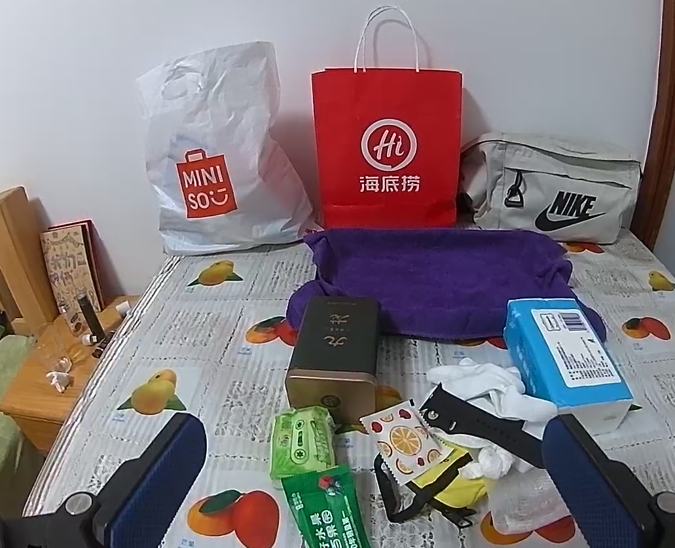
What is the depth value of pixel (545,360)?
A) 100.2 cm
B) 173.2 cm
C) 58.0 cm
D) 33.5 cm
D
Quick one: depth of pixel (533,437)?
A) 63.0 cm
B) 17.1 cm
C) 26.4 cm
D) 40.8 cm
C
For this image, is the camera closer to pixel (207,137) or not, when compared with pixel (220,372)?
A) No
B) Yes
A
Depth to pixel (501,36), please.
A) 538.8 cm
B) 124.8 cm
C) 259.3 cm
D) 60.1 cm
D
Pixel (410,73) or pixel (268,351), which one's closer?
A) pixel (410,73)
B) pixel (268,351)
B
